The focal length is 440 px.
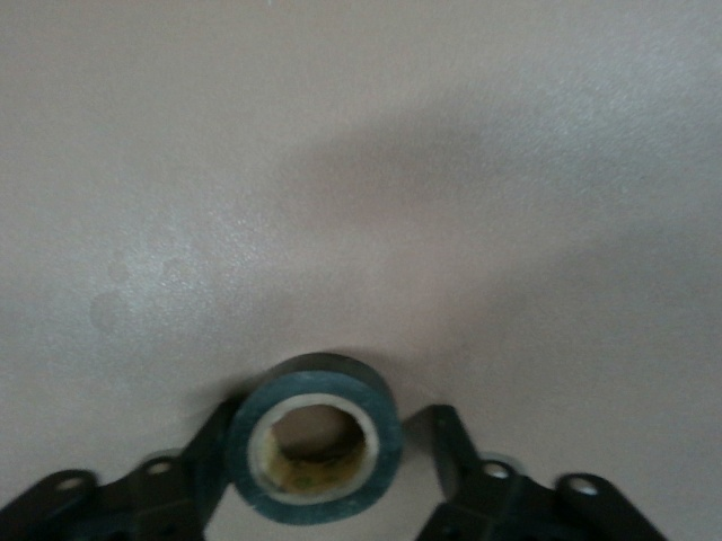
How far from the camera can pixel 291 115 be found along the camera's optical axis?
0.439ft

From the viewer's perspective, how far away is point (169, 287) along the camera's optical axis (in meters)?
0.141

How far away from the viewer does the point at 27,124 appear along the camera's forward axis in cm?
13.4

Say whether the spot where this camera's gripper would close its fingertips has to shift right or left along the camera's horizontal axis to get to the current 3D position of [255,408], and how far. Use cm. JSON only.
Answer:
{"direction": "left", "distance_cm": 2.0}

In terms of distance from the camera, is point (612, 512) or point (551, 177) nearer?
point (612, 512)

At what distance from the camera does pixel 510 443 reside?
0.147 meters

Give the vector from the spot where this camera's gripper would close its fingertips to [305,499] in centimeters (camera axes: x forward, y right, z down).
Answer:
(-3.8, -0.7, 0.3)

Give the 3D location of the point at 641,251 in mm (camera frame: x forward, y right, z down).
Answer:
(139, 89, -8)

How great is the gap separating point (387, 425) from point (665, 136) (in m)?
0.122

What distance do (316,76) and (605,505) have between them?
5.35 inches

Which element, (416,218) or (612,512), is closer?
(612,512)

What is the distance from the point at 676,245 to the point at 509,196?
5.6cm

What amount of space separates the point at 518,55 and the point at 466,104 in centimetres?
2.1

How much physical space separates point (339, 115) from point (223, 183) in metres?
0.041

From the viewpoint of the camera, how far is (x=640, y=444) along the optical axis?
14.7cm

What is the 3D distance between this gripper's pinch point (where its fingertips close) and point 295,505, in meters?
0.040

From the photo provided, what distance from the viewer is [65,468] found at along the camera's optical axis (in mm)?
149

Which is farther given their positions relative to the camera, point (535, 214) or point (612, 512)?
point (535, 214)

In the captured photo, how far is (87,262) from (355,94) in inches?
3.97

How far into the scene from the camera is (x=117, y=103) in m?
0.133

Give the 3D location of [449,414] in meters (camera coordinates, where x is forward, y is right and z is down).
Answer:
(0.145, 0.028, 0.046)

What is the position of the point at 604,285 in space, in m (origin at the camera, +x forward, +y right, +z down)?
(0.140, 0.077, 0.003)

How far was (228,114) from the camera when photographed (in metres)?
0.134

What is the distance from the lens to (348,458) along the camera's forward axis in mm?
141
